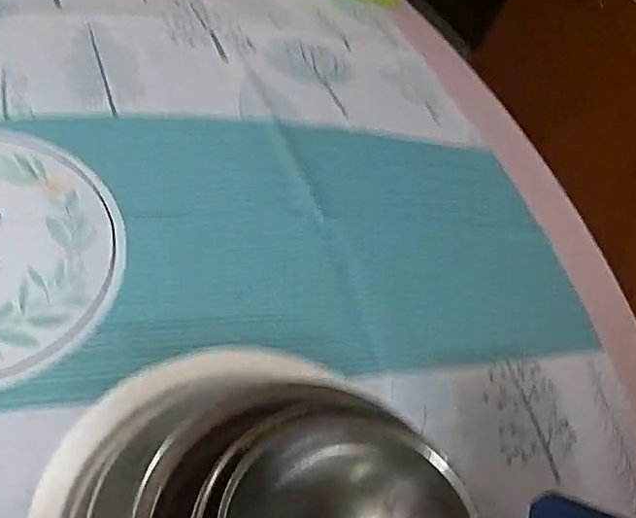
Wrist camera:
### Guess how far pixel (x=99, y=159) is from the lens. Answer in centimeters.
38.4 centimeters

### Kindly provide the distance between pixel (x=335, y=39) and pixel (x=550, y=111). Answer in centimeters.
164.6 centimeters

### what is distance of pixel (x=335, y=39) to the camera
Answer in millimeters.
639 millimeters

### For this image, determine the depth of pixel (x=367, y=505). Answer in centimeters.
21.2 centimeters

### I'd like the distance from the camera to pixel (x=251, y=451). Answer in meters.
0.202 meters

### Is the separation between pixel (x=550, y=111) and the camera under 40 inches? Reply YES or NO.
NO

